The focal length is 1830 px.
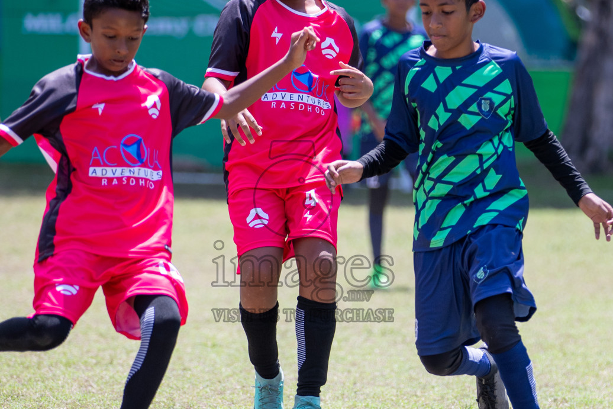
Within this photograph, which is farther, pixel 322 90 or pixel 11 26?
pixel 11 26

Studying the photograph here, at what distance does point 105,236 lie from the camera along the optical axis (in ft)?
21.6

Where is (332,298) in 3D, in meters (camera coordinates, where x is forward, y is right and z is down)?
(7.90, 0.11, 0.40)

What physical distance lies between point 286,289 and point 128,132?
8125 millimetres

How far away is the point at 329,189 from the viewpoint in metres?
7.83

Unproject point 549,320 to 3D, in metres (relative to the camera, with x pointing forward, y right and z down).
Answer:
(12.77, 1.70, 0.81)

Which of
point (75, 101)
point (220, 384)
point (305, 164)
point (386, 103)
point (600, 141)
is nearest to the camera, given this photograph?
point (75, 101)

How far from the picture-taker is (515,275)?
6897mm

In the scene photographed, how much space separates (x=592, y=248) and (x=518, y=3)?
54.9 feet

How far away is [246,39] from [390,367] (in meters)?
3.06

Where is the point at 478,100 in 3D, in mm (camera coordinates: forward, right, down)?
(7223, 678, -408)

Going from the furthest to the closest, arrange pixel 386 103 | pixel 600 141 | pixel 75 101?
pixel 600 141 → pixel 386 103 → pixel 75 101

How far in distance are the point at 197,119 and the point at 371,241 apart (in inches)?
344

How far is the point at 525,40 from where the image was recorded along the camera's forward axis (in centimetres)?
3456

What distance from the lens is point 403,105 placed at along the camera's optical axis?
7633 mm

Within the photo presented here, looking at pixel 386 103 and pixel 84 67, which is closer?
pixel 84 67

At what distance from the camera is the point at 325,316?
7.89 meters

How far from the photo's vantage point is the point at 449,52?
7421mm

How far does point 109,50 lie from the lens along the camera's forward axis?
21.9ft

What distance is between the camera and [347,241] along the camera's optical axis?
60.8ft

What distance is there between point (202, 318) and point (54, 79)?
6229 millimetres

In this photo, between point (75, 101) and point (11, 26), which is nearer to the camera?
point (75, 101)

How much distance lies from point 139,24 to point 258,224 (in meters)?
1.30
